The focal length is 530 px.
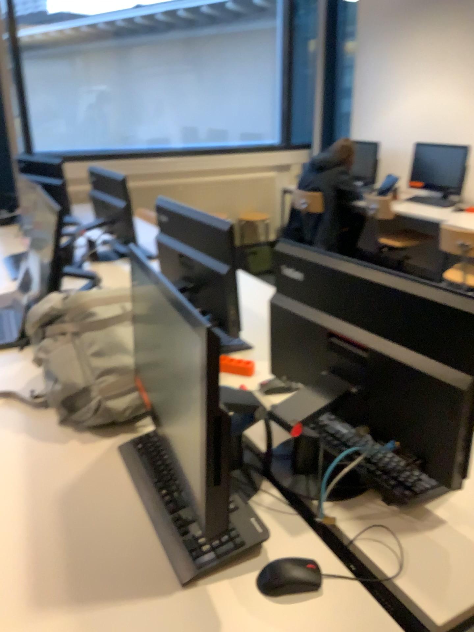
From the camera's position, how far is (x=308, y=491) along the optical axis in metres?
1.12

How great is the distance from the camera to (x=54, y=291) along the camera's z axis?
211cm

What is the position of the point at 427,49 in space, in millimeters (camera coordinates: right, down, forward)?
(1619, -2200, 4508)

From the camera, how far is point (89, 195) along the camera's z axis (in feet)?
9.57

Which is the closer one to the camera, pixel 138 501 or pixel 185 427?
pixel 185 427

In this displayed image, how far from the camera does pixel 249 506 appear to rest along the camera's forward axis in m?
1.08

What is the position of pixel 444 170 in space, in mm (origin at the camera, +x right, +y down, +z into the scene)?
(1693, -1127, 4324)

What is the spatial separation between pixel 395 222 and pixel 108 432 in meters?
3.66

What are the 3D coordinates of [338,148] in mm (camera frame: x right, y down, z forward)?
(920, -1448, 4789)

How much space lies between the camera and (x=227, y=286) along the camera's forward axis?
1701 mm

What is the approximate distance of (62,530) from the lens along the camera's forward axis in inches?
40.9

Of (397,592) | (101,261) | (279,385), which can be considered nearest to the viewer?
(397,592)

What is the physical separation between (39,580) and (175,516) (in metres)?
0.26

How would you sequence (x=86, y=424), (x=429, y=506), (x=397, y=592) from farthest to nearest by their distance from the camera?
(x=86, y=424)
(x=429, y=506)
(x=397, y=592)

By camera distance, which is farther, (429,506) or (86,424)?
(86,424)

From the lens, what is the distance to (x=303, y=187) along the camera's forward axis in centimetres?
484

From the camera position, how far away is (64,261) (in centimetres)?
264

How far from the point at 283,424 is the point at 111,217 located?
2.04m

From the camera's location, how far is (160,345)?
100 cm

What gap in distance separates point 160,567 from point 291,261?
0.71m

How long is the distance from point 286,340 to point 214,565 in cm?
57

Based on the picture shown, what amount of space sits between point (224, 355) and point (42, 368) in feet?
1.71

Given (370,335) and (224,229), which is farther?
(224,229)
